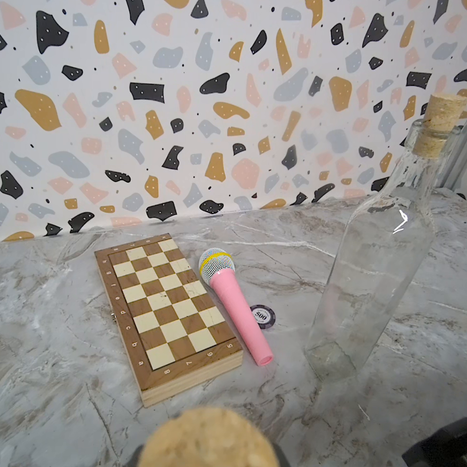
Q1. Pick the nearer of the pink microphone and the chessboard.
A1. the chessboard

Q2. Tell me how wide the chessboard is.
A2. ~0.119 m

